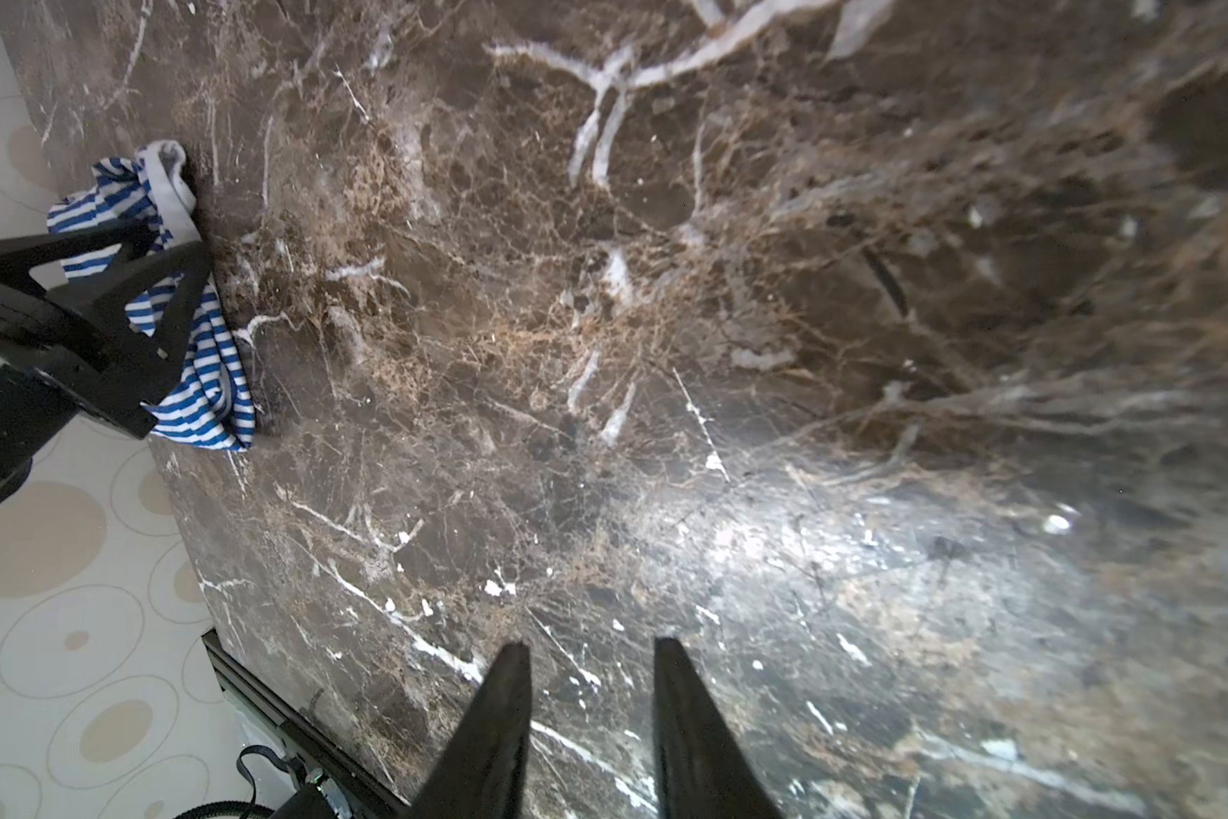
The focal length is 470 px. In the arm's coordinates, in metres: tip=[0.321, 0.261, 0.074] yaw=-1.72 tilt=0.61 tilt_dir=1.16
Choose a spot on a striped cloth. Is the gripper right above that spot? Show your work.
Striped cloth: at (204, 415)
Spot straight below the gripper: (706, 520)
Offset right in the image ≈ -0.324 m
Offset up in the image ≈ -0.026 m, after correcting for the viewing angle (in raw pixels, the point is above the landing spot)
Image right, in the arm's axes = (cos(yaw), sin(yaw)) = (cos(-1.72), sin(-1.72)) = (-0.149, -0.989)
Image up, in the arm's axes = (-sin(yaw), cos(yaw)) = (0.989, -0.149)
Move = offset right · image right + offset up · image up = -0.324 · (-0.149, -0.989) + (-0.026) · (0.989, -0.149) = (0.023, 0.324) m
Target = tip + move = (0.321, 0.261) + (0.023, 0.324) = (0.344, 0.585) m
Distance to move = √(0.023² + 0.324²) = 0.325 m
Lined up (within 0.02 m)? 0.325 ≥ 0.02, so no
